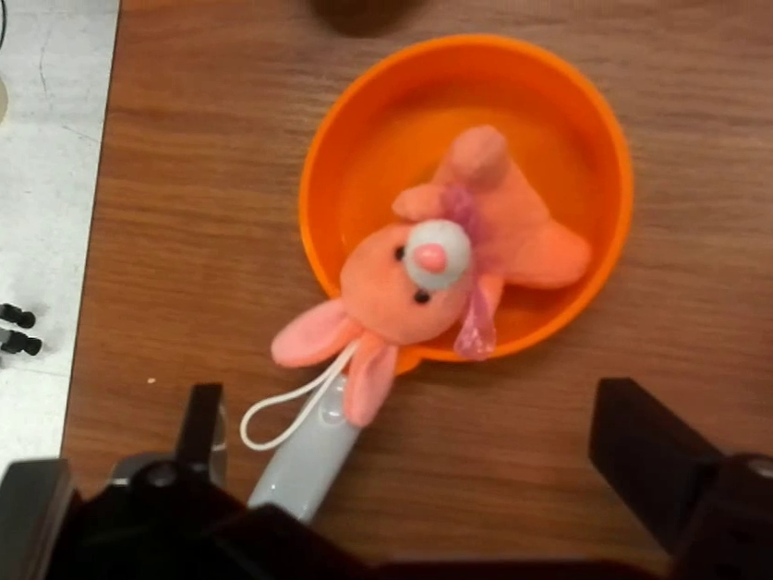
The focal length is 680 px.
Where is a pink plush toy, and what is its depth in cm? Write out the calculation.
Pixel: (477, 238)
Endpoints: (348, 378), (535, 191)
Apparent size = √((535 − 348)² + (378 − 191)²) = 264 px
True size ≈ 7.3 cm
Distance = focal length × true size ÷ apparent size = 680 × 7.3 ÷ 264 = 18.8 cm
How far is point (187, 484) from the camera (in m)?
0.113
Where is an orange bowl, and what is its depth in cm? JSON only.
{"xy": [464, 81], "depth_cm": 20.6}
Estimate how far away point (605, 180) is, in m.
0.185
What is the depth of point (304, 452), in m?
0.196
